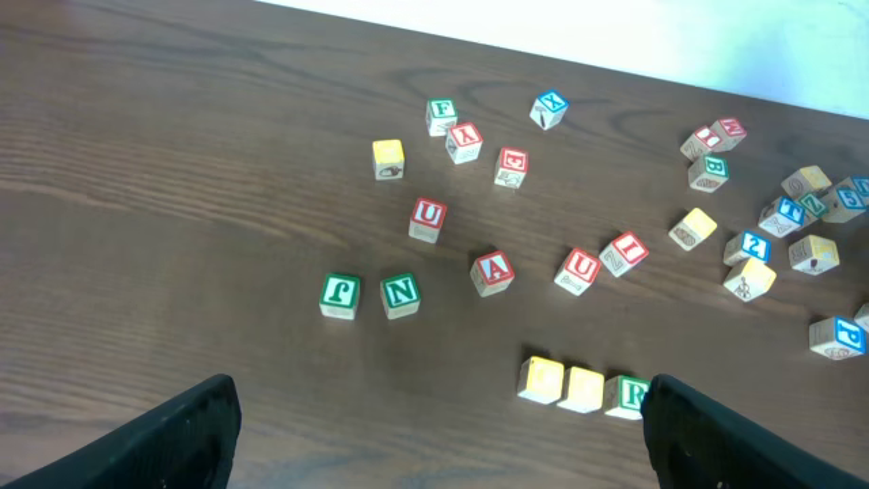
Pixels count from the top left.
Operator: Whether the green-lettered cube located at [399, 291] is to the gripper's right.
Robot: nope
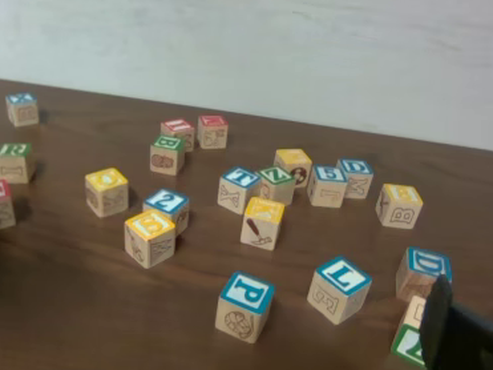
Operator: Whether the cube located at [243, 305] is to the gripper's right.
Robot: yep
